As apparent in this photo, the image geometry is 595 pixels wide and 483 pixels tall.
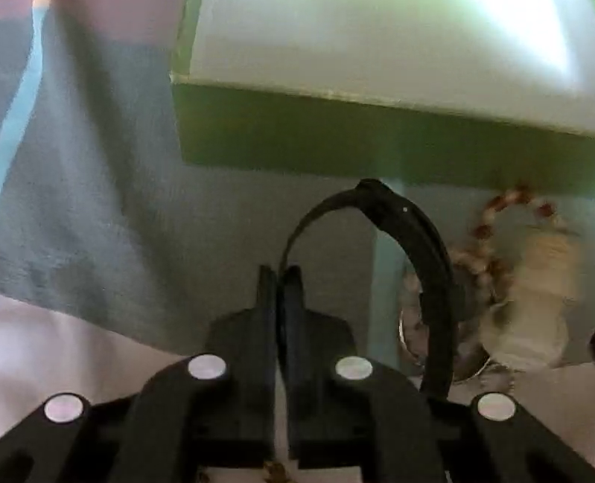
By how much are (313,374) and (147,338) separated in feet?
0.41

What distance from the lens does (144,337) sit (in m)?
0.19

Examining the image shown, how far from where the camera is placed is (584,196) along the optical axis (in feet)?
0.81

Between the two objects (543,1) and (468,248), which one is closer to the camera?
(468,248)

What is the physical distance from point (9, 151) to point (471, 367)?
0.829 ft

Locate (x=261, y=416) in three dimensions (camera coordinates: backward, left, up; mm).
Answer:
(-77, 6, -31)

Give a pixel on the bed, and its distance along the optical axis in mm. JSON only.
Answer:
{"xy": [97, 165], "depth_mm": 199}

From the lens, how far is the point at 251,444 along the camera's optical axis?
0.07m

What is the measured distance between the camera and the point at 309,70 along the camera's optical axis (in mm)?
233

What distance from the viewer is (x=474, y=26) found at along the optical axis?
0.866 feet

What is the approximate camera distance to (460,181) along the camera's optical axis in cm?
22.4

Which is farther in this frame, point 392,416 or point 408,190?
point 408,190

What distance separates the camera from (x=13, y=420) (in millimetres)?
166

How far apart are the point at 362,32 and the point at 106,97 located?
150 mm

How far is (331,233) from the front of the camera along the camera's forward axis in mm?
214

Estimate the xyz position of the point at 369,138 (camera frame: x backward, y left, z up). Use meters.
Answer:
(-0.181, -0.030, 0.041)

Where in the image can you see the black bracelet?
[435, 287]

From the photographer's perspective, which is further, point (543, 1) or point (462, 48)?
point (543, 1)
